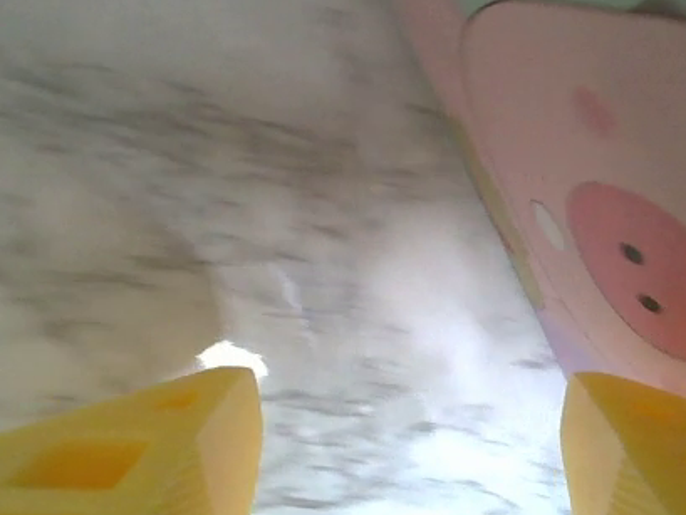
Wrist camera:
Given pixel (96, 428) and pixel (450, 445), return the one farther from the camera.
pixel (450, 445)
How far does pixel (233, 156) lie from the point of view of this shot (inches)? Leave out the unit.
3.5
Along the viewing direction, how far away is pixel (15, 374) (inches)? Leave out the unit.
3.6
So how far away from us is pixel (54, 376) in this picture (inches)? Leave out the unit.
3.7
